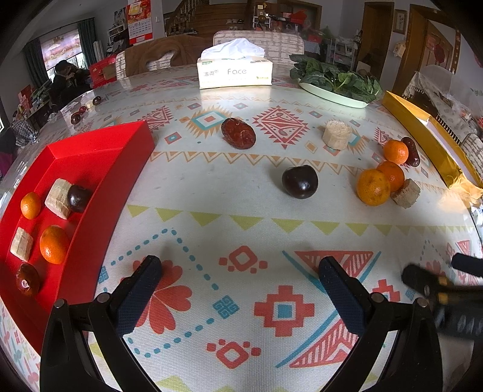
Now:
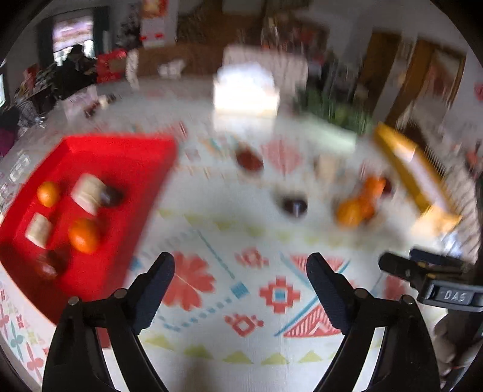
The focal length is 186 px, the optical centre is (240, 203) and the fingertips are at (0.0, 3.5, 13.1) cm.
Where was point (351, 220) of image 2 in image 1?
[376, 195]
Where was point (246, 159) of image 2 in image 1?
[236, 134]
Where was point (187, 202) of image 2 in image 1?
[162, 194]
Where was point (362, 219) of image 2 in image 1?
[389, 193]
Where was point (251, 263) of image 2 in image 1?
[241, 269]
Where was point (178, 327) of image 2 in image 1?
[148, 354]
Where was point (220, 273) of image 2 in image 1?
[200, 284]
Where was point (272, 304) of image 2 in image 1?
[273, 325]
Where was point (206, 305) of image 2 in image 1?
[181, 328]
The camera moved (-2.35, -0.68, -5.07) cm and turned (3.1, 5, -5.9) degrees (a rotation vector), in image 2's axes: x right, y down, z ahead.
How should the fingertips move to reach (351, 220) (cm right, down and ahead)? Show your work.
Match in image 1: (376, 195)
Lens distortion: too large to triangulate
Estimated depth ≈ 18.4 cm
Right of the camera ≈ 12.6 cm
Down from the camera ≈ 1.9 cm
Offset = (right, down, depth) - fingertips = (12.6, 1.9, 18.4) - (0.0, 3.5, 13.1) = (12.6, -1.6, 5.3) cm
Between the fingers? no
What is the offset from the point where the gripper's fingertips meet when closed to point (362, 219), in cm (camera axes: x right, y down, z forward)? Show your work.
Match in image 1: (389, 193)
Lens distortion: too large to triangulate
Estimated depth ≈ 20.8 cm
Right of the camera ≈ 16.1 cm
Down from the camera ≈ 2.1 cm
Offset = (right, down, depth) - fingertips = (16.1, 2.1, 20.8) - (0.0, 3.5, 13.1) = (16.1, -1.4, 7.7) cm
Between the fingers? no
